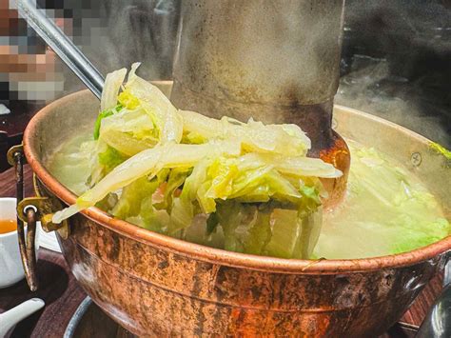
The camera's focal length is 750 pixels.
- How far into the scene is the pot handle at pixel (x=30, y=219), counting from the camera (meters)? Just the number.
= 0.466
